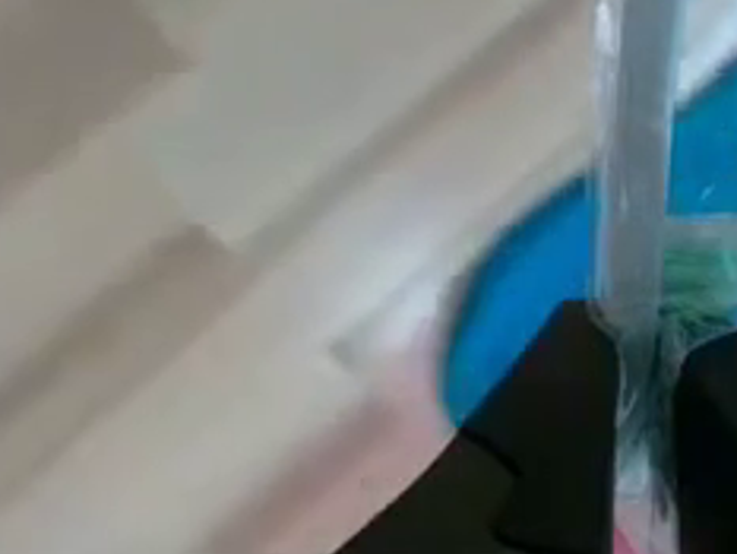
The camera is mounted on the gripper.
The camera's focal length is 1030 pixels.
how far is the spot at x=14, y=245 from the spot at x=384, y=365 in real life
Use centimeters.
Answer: 10.3 cm
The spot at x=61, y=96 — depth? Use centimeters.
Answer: 19.4 cm
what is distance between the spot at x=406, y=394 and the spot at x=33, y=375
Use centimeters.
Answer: 10.0 cm
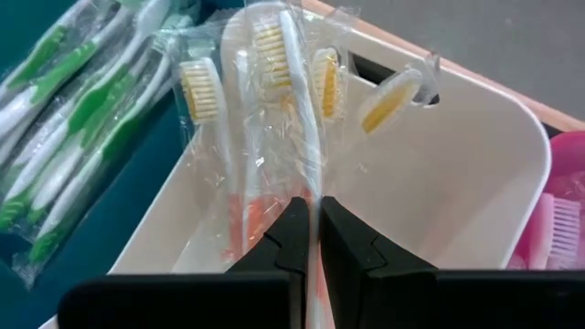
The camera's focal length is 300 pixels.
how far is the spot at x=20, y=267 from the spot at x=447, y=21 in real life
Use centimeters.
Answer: 32.3 cm
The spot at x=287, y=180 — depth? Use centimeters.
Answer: 11.8 cm
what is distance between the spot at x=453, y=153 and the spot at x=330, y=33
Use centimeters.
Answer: 8.0 cm
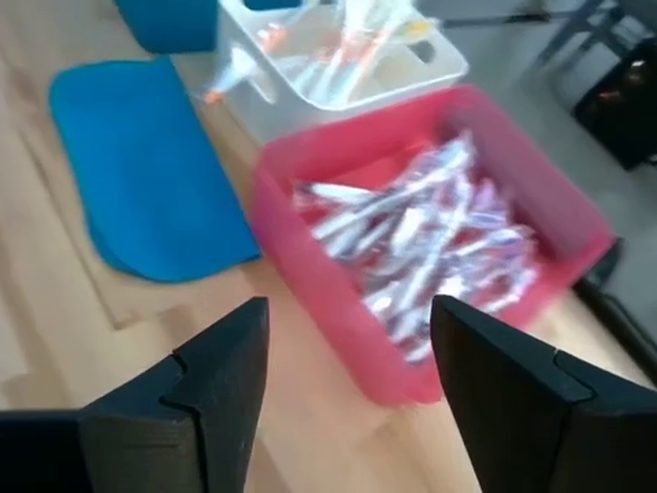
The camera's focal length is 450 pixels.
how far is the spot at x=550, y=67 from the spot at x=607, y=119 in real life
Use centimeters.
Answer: 53.7 cm
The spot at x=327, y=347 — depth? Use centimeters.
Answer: 29.7 cm
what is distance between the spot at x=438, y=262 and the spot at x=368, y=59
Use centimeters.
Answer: 16.8 cm
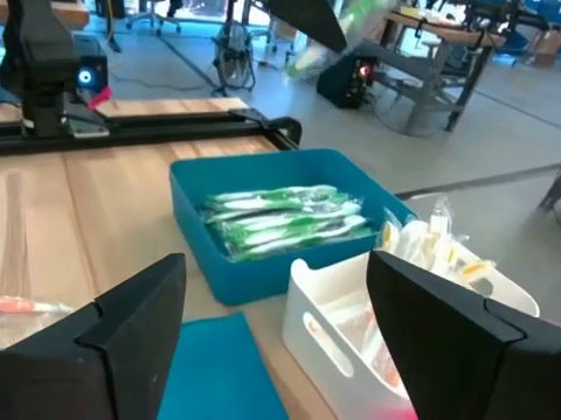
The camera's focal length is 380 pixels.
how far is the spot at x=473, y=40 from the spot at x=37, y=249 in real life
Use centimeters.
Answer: 341.0 cm
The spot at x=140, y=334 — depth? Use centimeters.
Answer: 7.2 cm
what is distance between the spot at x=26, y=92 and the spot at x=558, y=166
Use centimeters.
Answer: 390.9 cm
